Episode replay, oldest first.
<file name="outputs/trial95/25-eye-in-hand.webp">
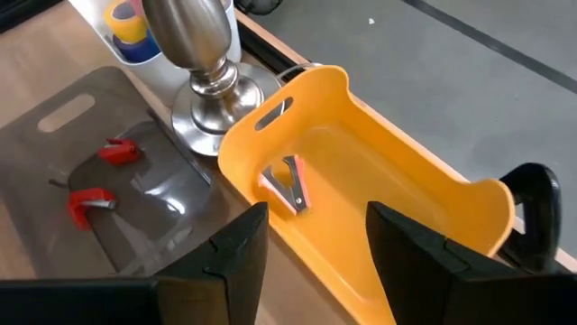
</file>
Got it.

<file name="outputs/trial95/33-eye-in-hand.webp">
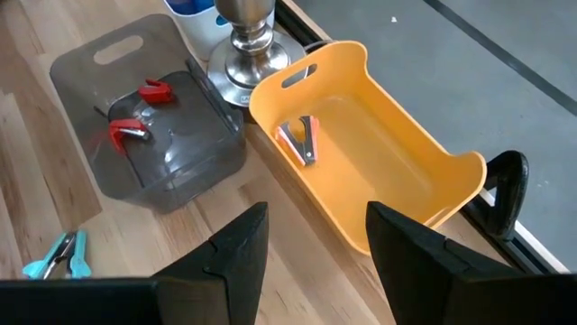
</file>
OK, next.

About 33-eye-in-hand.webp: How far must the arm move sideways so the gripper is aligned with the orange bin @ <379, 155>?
right 3.4 in
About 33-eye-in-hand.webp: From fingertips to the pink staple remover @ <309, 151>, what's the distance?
about 8.8 in
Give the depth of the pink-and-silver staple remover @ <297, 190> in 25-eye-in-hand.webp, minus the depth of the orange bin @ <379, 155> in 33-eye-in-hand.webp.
-2.0 in
